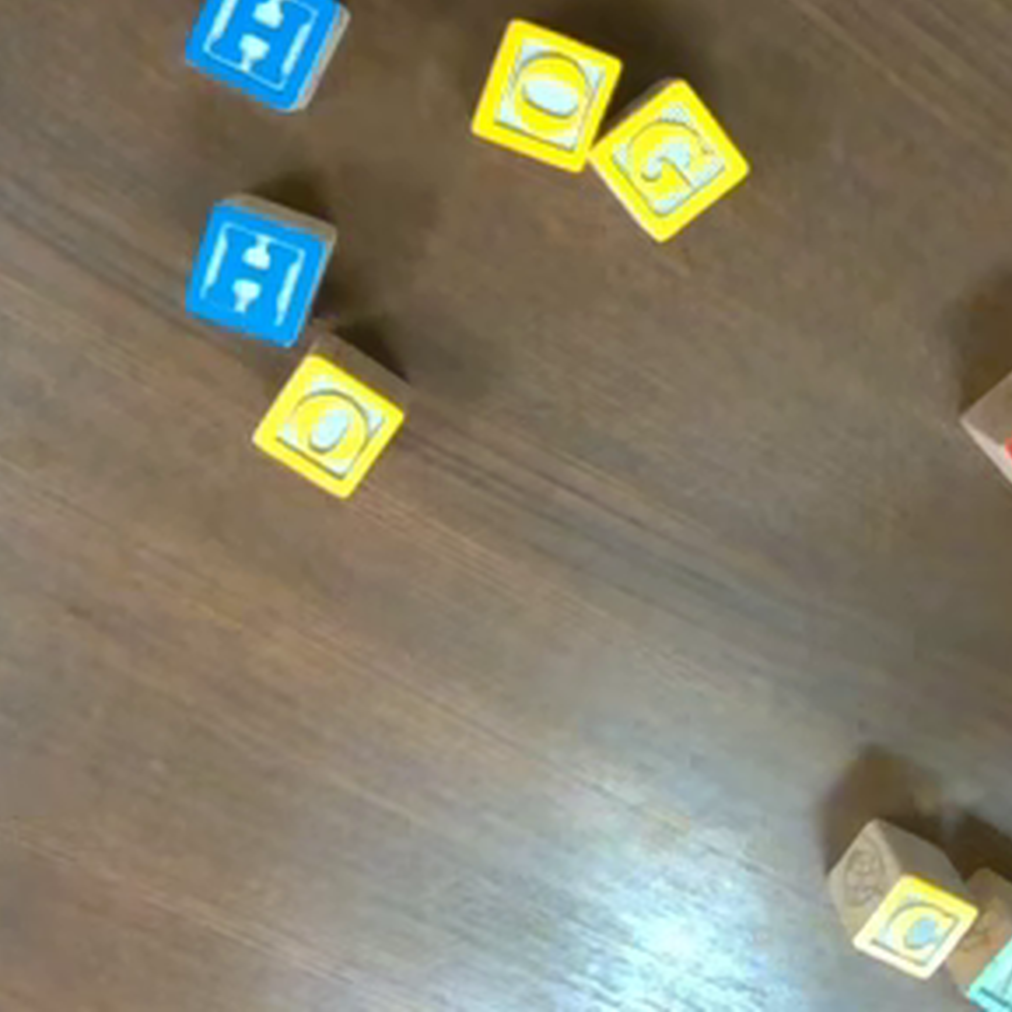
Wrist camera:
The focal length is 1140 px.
the small yellow block at (x=548, y=89) grip opening: 0.030 m
range to the small yellow block at (x=548, y=89): 0.287 m
